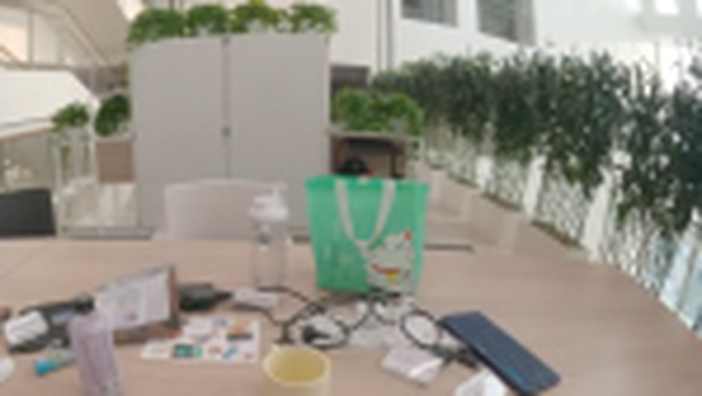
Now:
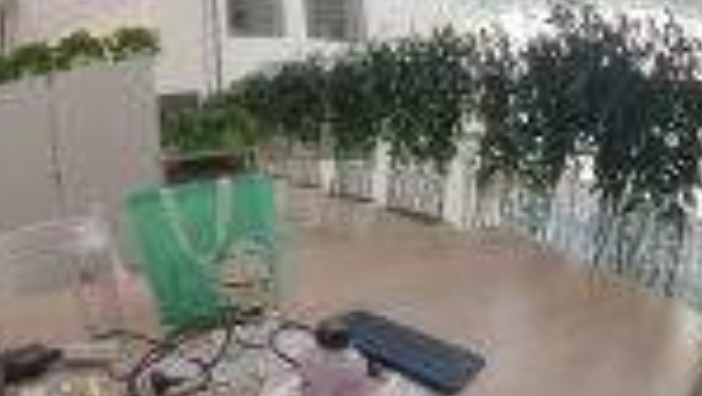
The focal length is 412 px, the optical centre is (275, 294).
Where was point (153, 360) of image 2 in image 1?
[306, 315]
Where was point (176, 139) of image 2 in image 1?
[345, 115]
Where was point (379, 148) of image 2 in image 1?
[534, 160]
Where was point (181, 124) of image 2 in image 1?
[351, 103]
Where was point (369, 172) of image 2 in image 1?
[522, 181]
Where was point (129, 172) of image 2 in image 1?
[296, 138]
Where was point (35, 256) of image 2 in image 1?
[209, 208]
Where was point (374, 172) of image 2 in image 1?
[527, 182]
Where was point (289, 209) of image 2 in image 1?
[443, 201]
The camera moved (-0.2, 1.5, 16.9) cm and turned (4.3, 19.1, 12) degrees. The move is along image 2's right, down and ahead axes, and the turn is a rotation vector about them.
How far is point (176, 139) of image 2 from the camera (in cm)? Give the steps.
Match in image 1: (345, 115)
Lens distortion: too large to triangulate
Depth by eye ≈ 291.1 cm
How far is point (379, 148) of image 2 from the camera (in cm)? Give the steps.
Match in image 1: (534, 160)
Lens distortion: too large to triangulate
Depth by eye ≈ 325.1 cm
